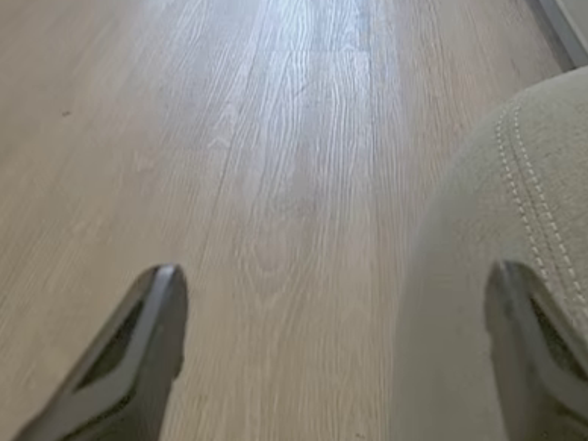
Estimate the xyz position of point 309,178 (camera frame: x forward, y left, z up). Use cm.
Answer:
(87.0, -1.9, 5.0)

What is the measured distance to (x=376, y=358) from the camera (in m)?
0.653

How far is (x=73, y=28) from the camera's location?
1242 mm

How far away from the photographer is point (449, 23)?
3.929 ft

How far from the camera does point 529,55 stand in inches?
42.97

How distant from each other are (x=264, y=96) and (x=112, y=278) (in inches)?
15.27

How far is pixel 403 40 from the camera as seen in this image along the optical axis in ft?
3.770

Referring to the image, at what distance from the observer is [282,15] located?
1251 millimetres

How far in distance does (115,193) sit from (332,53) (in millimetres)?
431

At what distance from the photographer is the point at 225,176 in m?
0.884

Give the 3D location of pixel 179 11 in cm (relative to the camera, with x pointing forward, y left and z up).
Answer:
(127.9, 19.6, 36.1)

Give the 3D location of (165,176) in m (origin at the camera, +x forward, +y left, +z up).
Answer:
(0.890, 0.149, 0.053)

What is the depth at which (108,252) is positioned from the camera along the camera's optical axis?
78.4 cm

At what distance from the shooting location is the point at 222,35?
120.0 centimetres
